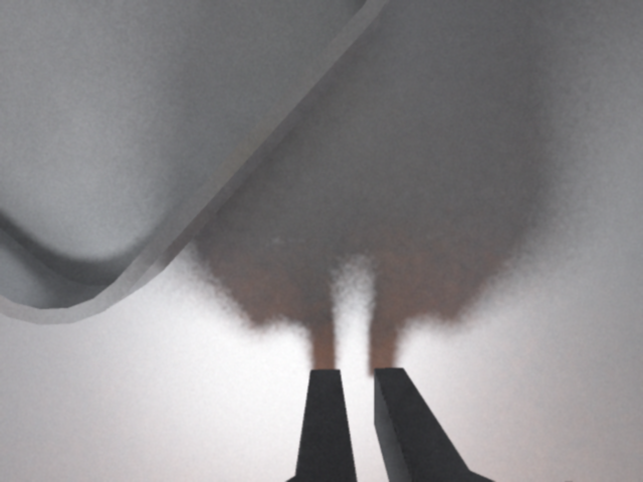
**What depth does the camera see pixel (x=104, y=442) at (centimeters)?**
The distance from the camera to pixel (x=104, y=442) comes out to 13.2cm.

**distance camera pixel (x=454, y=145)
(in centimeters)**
The depth of pixel (x=454, y=145) is 12.6cm.

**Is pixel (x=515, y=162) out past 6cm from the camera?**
yes

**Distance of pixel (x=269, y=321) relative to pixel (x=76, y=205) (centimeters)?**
Pixel (x=269, y=321) lies at a distance from pixel (x=76, y=205) of about 6.1cm.

